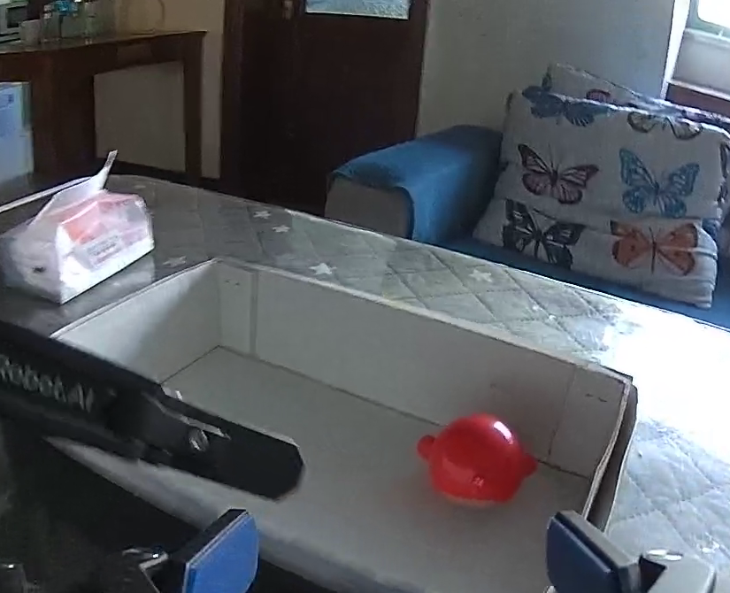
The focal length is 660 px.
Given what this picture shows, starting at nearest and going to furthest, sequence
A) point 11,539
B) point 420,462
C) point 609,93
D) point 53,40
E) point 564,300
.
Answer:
point 11,539
point 420,462
point 564,300
point 609,93
point 53,40

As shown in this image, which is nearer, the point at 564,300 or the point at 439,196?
the point at 564,300

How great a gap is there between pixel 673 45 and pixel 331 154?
134.1 cm

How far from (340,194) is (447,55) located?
88.7 centimetres

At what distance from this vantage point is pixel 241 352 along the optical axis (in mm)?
452

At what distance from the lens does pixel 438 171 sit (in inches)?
58.08

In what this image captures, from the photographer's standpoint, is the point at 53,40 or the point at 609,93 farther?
the point at 53,40

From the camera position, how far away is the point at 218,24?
2377 millimetres

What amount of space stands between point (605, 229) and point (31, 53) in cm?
185.6

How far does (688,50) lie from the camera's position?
2.113m

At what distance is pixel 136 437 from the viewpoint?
0.477 feet

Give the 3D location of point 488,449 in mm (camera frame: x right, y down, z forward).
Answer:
(60, 74, 309)

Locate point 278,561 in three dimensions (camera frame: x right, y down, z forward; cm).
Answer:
(-3.0, 9.0, 21.0)

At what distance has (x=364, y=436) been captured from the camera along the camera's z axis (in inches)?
14.99

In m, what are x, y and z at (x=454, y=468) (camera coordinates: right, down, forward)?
(0.044, 0.084, 0.313)

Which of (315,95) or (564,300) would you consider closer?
(564,300)

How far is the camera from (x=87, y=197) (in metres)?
0.553

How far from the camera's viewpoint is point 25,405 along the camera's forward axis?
0.127 m

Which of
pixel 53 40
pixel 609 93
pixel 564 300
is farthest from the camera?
pixel 53 40

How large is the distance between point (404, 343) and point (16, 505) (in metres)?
0.241

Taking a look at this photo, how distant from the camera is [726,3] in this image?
2097 mm

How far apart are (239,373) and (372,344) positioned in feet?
0.326

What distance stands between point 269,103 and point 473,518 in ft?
8.263
